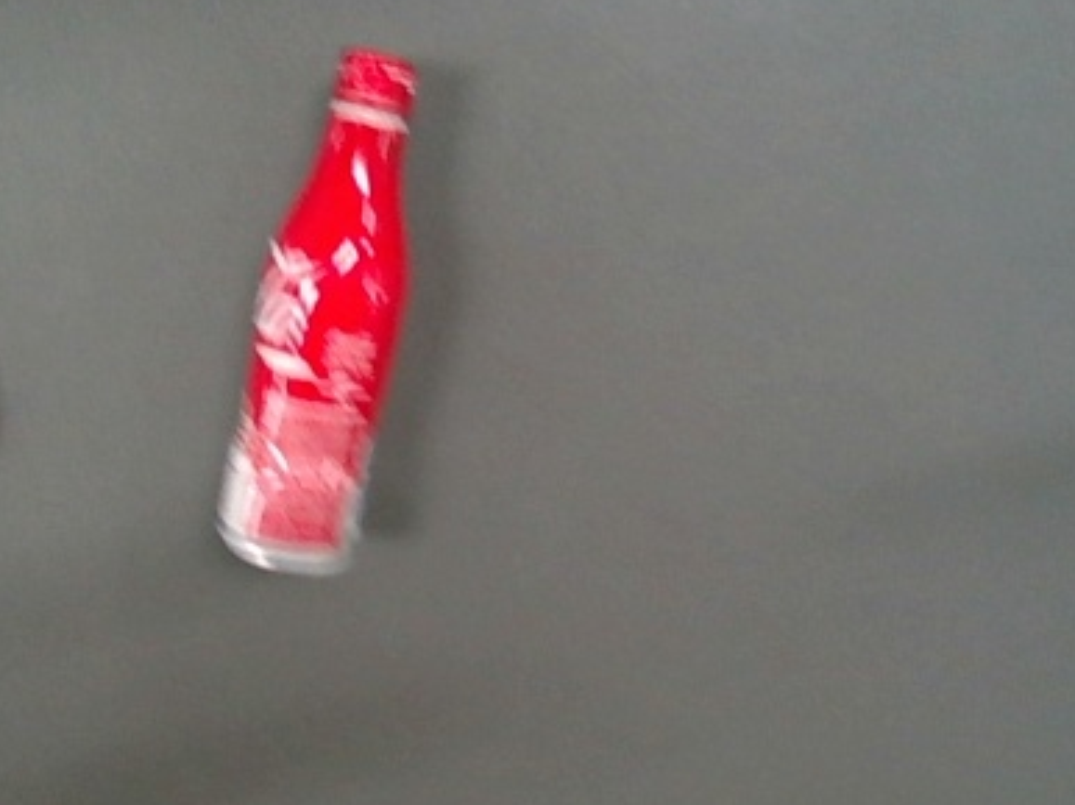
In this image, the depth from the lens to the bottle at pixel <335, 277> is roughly 382 millimeters.
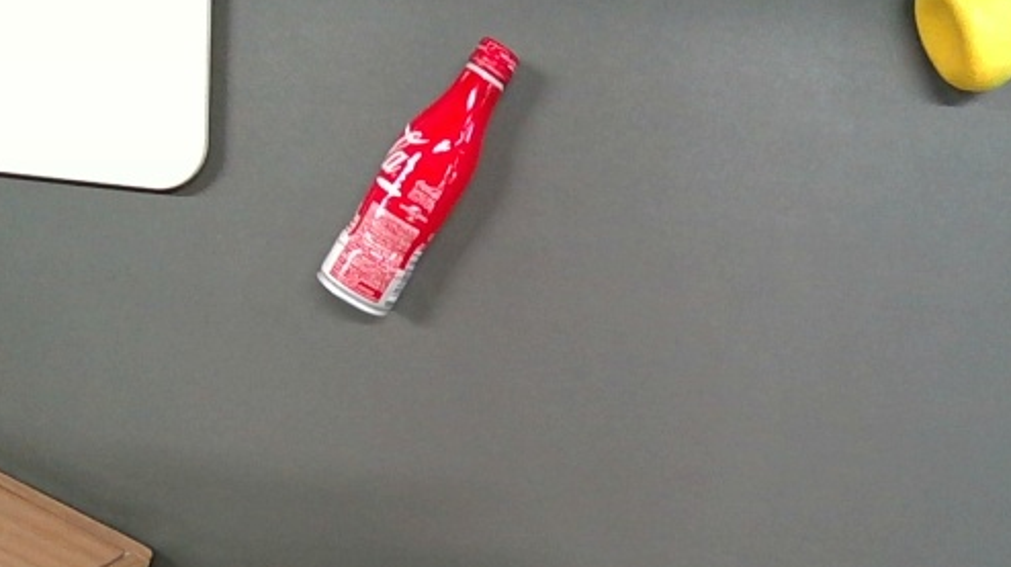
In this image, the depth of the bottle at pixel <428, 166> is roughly 500 millimeters.
